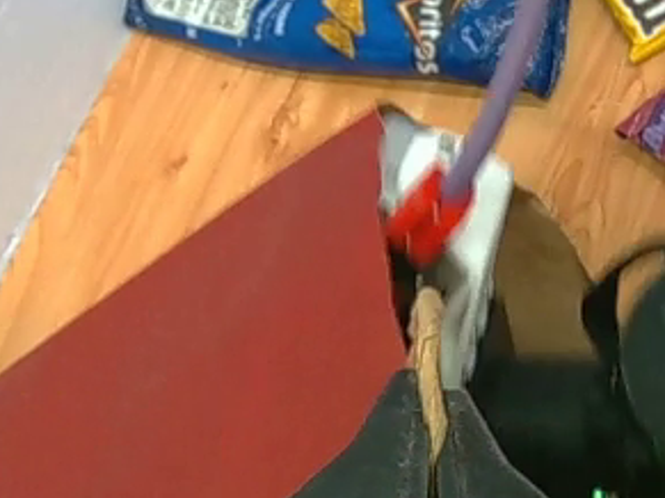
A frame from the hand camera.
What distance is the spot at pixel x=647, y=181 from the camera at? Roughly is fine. about 42 cm
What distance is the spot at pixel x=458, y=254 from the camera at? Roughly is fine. about 25 cm
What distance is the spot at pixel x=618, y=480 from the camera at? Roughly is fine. about 26 cm
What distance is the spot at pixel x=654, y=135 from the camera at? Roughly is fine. about 40 cm
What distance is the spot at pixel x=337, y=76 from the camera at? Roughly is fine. about 53 cm
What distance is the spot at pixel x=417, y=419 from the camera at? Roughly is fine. about 12 cm
